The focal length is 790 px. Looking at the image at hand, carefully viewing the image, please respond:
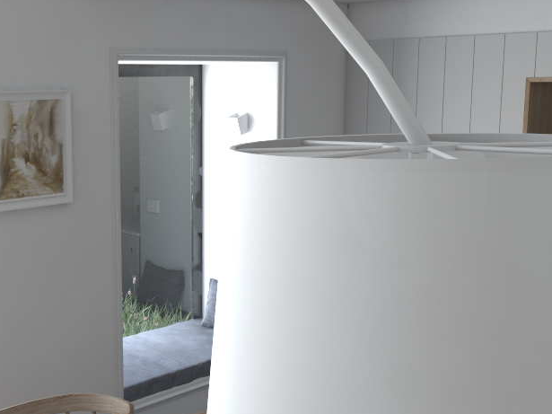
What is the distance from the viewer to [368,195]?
0.66 meters

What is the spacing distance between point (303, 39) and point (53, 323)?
2021 millimetres

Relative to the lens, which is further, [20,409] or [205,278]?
[205,278]

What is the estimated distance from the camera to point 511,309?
0.66 metres

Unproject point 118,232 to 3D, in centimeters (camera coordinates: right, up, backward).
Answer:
(-70, -11, -348)

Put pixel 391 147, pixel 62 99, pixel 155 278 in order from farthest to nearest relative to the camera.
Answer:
pixel 155 278, pixel 62 99, pixel 391 147

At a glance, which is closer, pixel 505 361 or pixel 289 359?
pixel 505 361

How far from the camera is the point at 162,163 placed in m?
4.42

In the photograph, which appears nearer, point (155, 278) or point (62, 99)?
point (62, 99)

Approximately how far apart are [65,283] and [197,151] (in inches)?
59.5

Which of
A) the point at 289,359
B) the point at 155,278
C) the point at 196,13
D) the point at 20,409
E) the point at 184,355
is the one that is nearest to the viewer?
the point at 289,359

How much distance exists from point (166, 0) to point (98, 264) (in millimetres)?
1226

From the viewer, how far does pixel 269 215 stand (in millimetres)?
721

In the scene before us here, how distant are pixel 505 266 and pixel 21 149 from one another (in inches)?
106

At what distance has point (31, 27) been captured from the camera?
10.00ft

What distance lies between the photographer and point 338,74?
14.9 ft

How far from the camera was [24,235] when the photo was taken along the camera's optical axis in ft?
10.3

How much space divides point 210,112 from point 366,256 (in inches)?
155

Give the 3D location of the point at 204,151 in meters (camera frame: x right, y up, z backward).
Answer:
(-0.42, 0.32, -4.61)

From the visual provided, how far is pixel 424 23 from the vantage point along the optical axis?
4.24 metres

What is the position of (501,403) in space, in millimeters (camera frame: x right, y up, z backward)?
(177, -156, -659)

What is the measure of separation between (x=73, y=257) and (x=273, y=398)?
2.75m

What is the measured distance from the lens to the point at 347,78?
458 cm
